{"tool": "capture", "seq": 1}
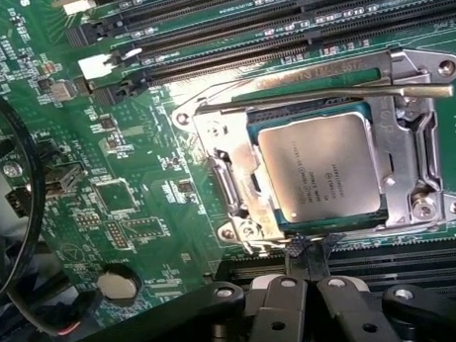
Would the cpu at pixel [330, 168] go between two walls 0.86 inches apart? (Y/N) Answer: N
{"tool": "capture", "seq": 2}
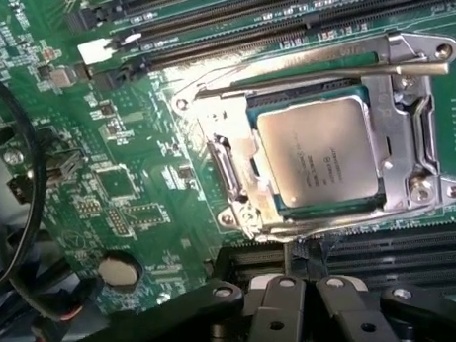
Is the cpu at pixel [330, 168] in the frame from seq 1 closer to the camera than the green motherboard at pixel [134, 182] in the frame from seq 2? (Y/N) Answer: Y
